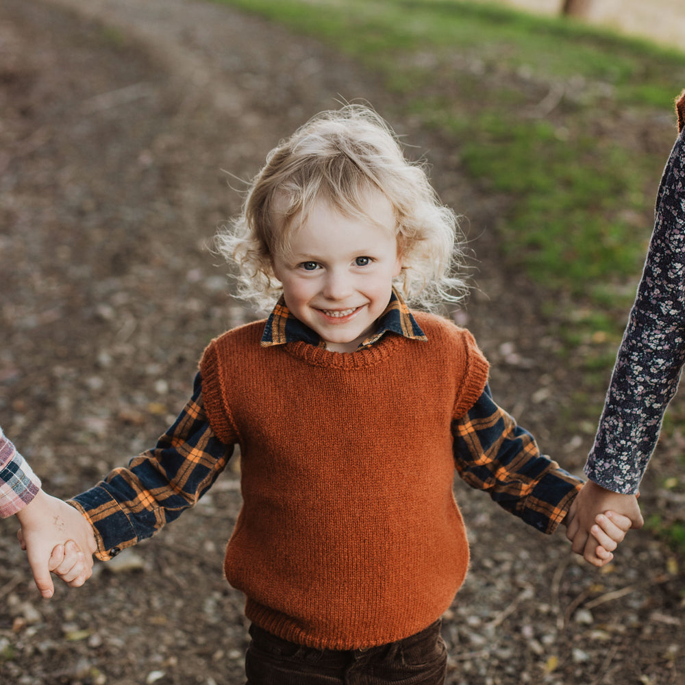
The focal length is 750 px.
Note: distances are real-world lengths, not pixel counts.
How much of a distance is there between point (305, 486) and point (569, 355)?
3.41m

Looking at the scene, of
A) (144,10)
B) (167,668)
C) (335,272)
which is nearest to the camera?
(335,272)

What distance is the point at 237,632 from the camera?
129 inches

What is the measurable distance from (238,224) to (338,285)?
0.62 m

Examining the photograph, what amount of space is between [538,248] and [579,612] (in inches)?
139

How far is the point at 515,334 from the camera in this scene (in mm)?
5359

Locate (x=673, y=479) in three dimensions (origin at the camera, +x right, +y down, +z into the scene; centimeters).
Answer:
(174, 72, 391)

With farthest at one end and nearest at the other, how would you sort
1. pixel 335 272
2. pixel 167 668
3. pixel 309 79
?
pixel 309 79 > pixel 167 668 > pixel 335 272

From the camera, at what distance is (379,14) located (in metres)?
13.3

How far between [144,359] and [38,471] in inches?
48.6

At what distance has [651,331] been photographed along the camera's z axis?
6.50 ft

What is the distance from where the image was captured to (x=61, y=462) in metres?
4.18

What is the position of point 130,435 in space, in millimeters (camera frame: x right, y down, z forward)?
(-1261, 552, 4441)

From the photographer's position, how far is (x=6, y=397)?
15.5 ft

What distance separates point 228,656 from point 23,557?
1.14 meters

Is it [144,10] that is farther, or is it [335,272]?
[144,10]

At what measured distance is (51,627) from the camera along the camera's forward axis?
3152 millimetres

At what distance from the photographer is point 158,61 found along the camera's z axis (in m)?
10.7

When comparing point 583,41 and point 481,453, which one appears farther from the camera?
point 583,41

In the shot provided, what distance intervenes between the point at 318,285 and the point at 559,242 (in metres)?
4.62

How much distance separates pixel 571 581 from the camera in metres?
3.50

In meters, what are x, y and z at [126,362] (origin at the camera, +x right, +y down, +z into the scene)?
(-1.48, 0.13, 5.11)
